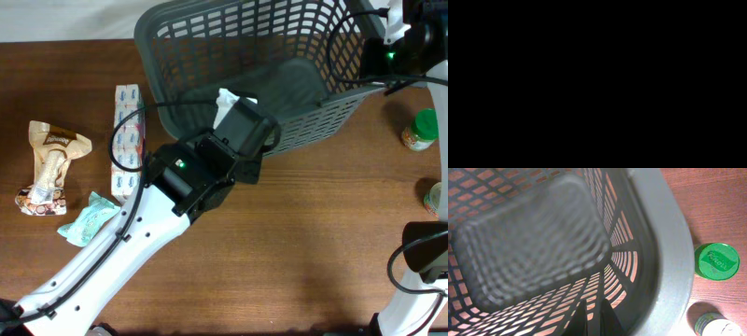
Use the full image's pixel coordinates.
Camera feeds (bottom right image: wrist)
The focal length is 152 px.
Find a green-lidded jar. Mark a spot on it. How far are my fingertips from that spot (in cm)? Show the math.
Where the fingertips would meet: pixel (595, 307), depth ~ 9.5 cm
Green-lidded jar: pixel (716, 262), depth ~ 25.7 cm
Ahead = object depth - fingertip depth = 25.7 - 9.5 = 16.2 cm
Right of the fingertips ~ 20.7 cm
Down from the fingertips ~ -1.7 cm
Straight-line distance = sqrt(ahead**2 + right**2 + down**2) = sqrt(16.2**2 + 20.7**2 + (-1.7)**2) = 26.3 cm
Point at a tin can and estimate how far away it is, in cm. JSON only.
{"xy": [714, 327], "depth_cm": 30.6}
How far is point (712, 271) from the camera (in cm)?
25.8
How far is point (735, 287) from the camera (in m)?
0.331
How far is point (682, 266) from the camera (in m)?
0.075
